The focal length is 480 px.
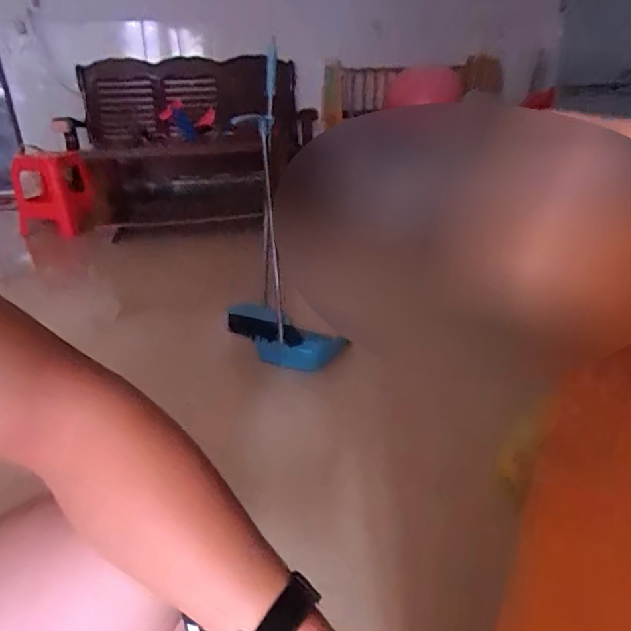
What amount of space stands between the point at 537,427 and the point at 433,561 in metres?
0.42

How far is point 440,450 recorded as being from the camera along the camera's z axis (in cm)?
118.2

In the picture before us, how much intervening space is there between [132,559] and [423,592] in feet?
3.48

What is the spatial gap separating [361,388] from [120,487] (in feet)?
3.51

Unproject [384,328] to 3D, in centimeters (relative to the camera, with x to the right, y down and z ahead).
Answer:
(19.5, 3.6, 136.4)

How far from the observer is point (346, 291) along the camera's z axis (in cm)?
145.8

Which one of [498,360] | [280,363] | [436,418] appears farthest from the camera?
[280,363]

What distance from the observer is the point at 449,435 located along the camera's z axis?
3.831ft

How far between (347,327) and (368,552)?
2.012 ft

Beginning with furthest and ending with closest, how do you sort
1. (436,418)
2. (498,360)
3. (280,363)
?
1. (280,363)
2. (436,418)
3. (498,360)

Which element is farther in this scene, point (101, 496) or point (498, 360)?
point (498, 360)

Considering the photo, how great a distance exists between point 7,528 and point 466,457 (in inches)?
39.63

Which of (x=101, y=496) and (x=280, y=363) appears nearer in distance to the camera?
(x=101, y=496)

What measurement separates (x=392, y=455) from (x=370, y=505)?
0.477 ft

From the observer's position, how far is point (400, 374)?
49.93 inches

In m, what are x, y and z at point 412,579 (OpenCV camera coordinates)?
(0.236, 0.643, 1.179)

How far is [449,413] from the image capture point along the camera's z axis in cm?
116.5

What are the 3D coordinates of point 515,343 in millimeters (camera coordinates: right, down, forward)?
(428, 59, 1038)

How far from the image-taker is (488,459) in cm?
111.7

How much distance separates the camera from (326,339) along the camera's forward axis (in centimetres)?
148.7

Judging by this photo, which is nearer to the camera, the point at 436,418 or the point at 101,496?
the point at 101,496

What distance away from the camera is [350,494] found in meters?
1.29

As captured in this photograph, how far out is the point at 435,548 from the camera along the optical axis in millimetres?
1171
